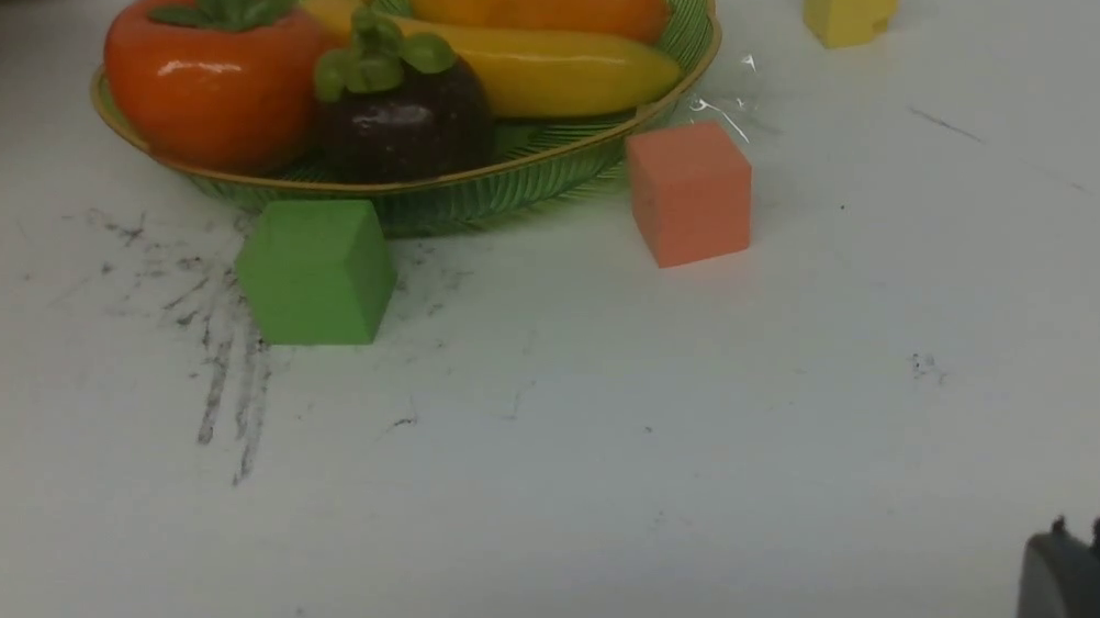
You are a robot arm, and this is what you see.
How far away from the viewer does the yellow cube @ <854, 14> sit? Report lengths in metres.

0.47

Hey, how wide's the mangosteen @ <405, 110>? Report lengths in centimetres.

6

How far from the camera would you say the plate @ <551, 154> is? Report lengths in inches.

14

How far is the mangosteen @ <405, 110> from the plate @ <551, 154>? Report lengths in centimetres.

5

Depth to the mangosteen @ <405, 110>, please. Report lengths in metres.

0.34

